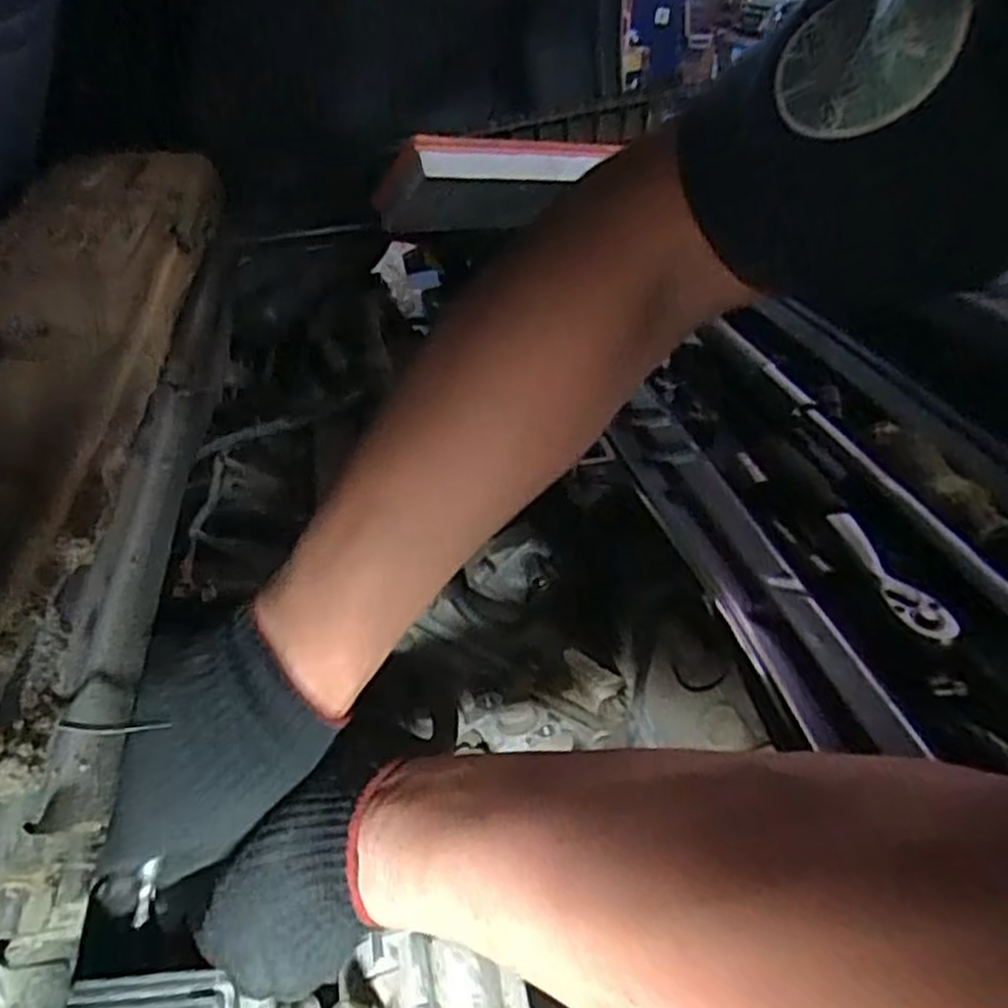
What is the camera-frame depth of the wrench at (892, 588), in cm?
34.7
